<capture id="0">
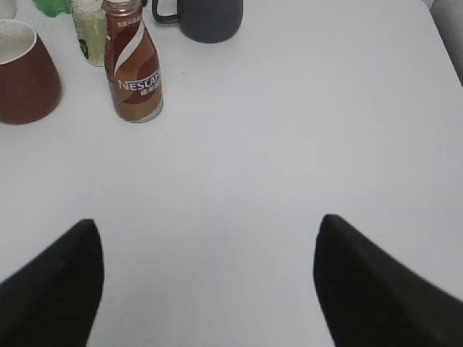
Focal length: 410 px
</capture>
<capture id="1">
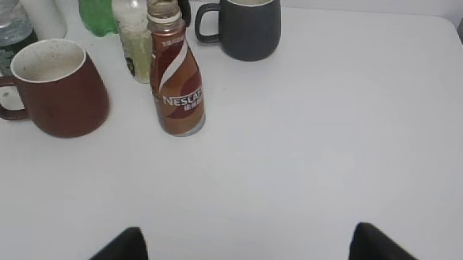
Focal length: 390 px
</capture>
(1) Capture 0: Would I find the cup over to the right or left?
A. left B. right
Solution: A
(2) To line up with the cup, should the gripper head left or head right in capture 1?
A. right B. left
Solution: B
